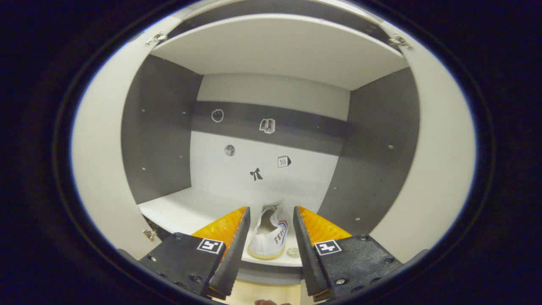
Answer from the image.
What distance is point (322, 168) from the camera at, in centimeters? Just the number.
38.3
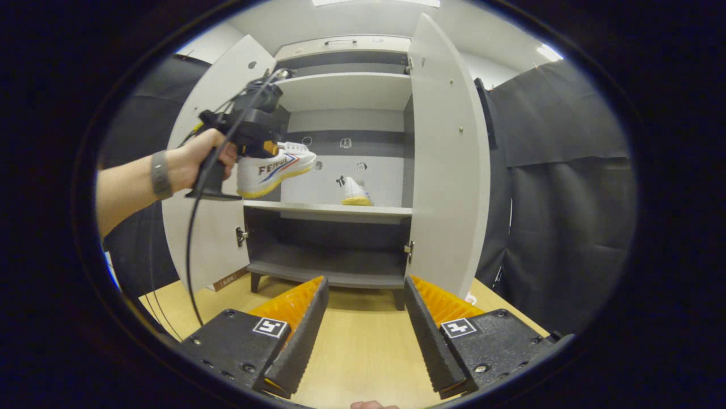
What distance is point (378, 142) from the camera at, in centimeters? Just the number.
66.3
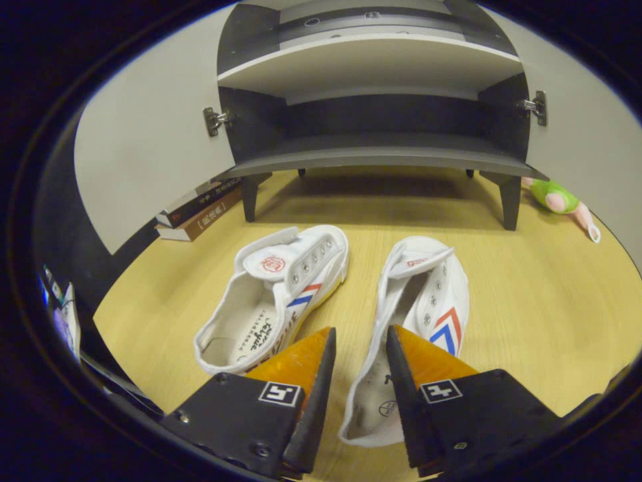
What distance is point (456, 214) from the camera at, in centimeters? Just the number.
30.0
